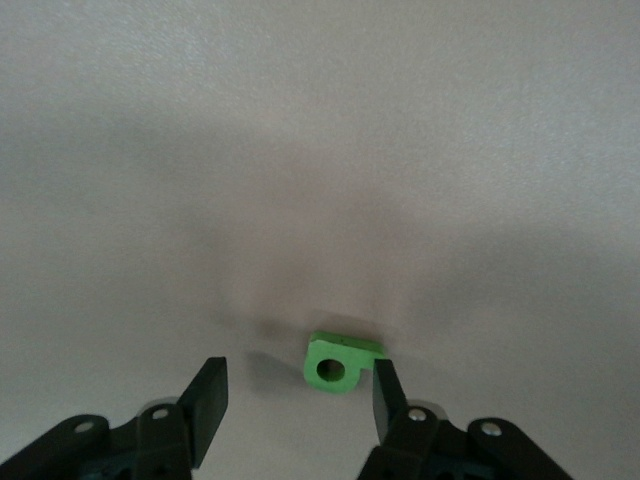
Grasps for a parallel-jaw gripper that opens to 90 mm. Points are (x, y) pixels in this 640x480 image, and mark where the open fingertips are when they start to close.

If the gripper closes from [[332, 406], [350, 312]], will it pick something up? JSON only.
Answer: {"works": true}

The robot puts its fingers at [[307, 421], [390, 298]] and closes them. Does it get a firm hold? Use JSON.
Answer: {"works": true}

